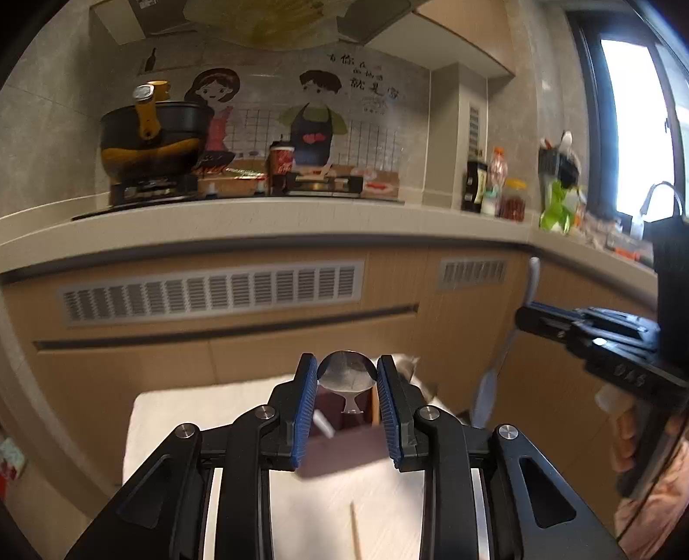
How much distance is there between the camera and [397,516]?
23.5 cm

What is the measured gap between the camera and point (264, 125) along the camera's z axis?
2.622 feet

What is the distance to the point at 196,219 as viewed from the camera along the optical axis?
326mm

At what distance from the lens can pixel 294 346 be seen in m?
0.487

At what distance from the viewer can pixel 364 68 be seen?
83.8cm

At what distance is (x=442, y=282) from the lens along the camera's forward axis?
23.18 inches

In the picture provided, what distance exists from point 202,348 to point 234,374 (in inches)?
3.15

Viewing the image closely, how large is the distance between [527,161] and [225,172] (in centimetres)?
113.5

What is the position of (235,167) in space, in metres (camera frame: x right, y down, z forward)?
(-0.375, -0.393, 0.815)

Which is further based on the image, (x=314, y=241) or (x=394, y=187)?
(x=394, y=187)

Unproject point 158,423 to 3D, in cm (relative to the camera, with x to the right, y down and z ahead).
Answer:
(-31.1, 23.4, 31.5)

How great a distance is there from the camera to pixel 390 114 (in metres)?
0.953

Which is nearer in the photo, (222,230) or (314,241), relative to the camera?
(222,230)

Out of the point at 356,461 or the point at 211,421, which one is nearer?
the point at 356,461

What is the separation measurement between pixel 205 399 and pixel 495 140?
132.8cm

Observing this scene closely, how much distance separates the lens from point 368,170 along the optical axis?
3.321 feet

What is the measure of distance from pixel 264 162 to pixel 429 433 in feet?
3.143

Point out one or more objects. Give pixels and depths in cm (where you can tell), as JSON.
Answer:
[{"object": "dark box", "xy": [339, 448], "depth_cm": 27.6}, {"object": "long kitchen counter", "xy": [265, 222], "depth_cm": 37.0}, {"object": "metal spoon", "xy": [347, 372], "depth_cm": 12.3}, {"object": "thin wooden stick", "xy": [355, 536]}, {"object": "white table", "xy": [179, 413], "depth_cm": 35.0}]
